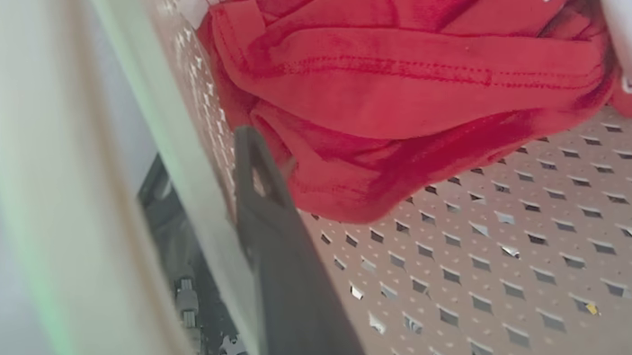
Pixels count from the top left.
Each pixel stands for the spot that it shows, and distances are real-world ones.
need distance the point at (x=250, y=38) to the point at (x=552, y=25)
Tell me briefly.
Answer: 0.125 meters or so.
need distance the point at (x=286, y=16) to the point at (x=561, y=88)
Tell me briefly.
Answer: 0.117 meters or so.
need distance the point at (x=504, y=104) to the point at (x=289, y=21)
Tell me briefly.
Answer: 0.096 meters or so.
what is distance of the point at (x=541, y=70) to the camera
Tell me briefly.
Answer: 0.192 meters from the camera.
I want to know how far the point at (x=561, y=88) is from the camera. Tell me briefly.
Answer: It's about 0.197 meters away.
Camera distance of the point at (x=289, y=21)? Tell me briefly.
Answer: The point at (x=289, y=21) sits about 0.195 meters away.
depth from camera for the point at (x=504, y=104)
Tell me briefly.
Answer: About 0.196 meters.
